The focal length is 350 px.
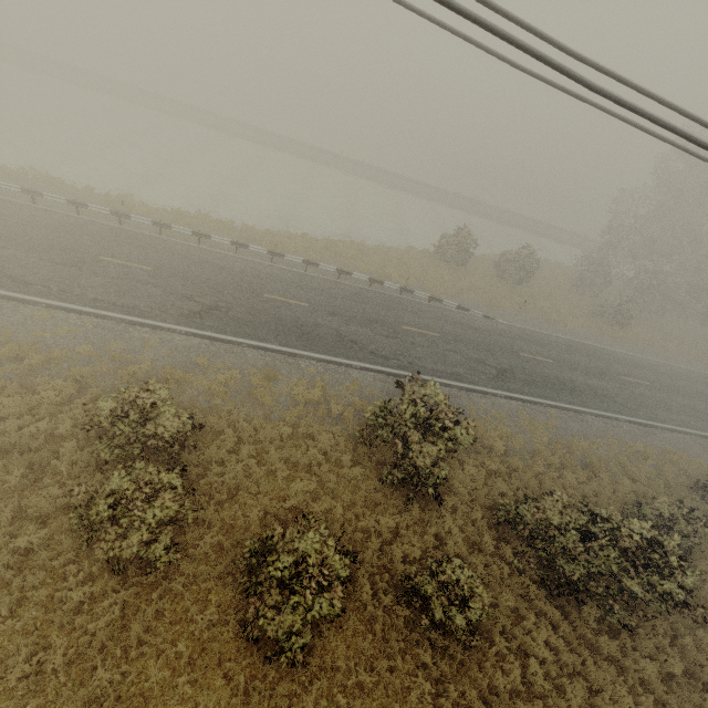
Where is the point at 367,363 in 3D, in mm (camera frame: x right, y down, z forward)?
(630, 428, 16125)

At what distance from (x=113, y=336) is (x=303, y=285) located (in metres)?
9.33

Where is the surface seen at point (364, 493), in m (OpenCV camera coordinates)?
(0.33, 4.45, 11.27)

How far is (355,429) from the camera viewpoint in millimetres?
13258

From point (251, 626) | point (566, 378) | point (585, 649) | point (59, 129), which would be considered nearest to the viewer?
point (251, 626)

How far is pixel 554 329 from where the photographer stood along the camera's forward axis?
83.9ft

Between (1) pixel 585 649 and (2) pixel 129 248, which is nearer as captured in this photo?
(1) pixel 585 649

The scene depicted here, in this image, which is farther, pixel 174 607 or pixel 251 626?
pixel 174 607

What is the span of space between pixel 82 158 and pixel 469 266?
99.7 feet

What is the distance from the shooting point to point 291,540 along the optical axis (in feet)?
26.8

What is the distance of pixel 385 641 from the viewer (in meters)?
8.64

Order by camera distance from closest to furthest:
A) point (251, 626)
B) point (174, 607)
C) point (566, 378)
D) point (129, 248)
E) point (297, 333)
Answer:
1. point (251, 626)
2. point (174, 607)
3. point (297, 333)
4. point (129, 248)
5. point (566, 378)

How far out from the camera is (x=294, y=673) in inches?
303

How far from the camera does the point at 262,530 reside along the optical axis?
32.1 ft

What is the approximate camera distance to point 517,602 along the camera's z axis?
10266mm

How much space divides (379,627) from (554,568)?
632cm

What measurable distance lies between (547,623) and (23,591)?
12902 mm

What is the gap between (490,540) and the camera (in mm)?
11047

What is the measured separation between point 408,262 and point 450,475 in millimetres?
17891

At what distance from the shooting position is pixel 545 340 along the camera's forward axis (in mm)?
23219
